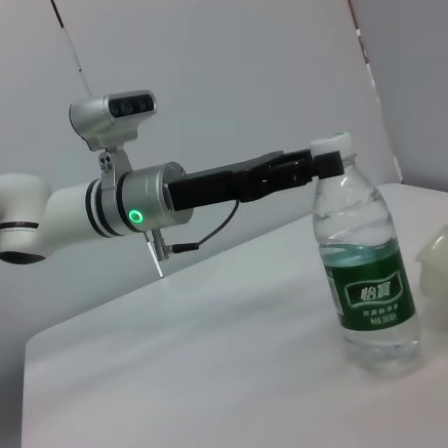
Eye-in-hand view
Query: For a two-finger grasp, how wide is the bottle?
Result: Looks like 0.058 metres.
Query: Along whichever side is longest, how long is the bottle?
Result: I'd guess 0.194 metres.
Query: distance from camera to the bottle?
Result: That's 0.481 metres.
